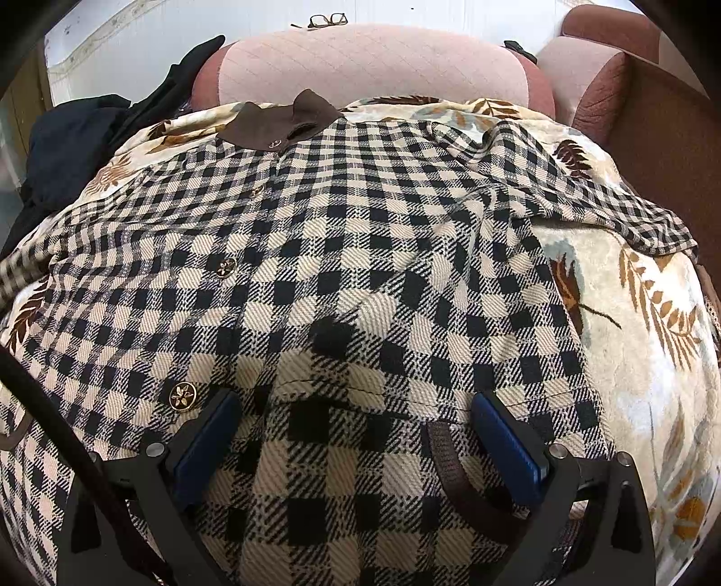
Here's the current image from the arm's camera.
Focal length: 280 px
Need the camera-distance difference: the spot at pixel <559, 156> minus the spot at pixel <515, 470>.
260 mm
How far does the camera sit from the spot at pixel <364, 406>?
93 mm
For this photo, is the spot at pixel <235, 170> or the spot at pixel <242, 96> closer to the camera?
The spot at pixel <235, 170>
